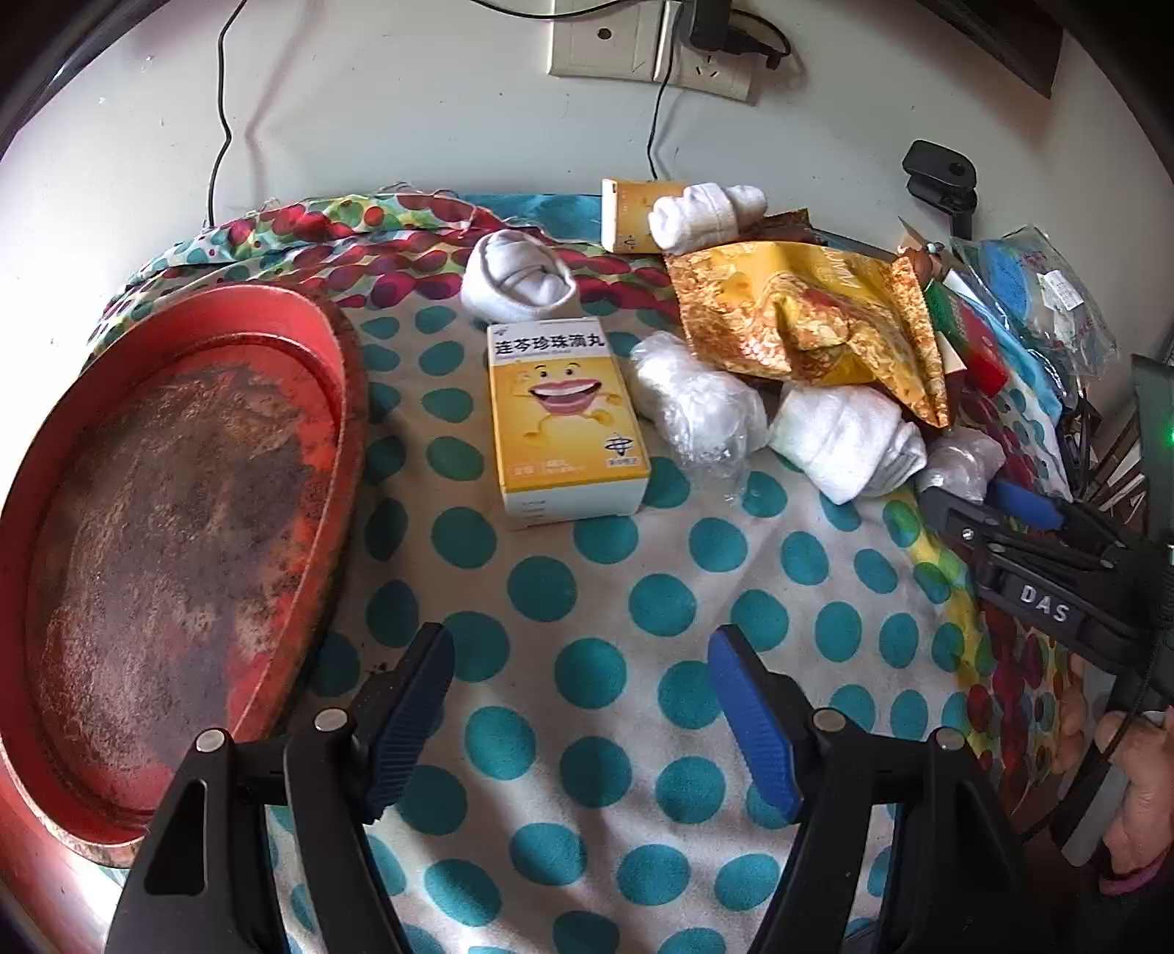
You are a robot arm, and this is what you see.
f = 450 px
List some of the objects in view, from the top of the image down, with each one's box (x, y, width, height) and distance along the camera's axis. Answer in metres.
white rolled sock: [649, 183, 118, 72], 0.207 m
white rolled sock: [460, 230, 123, 93], 0.193 m
gold snack bag: [666, 241, 283, 187], 0.153 m
yellow medicine box: [487, 318, 162, 207], 0.154 m
clear plastic bag: [628, 332, 140, 170], 0.160 m
white rolled sock: [768, 385, 135, 119], 0.157 m

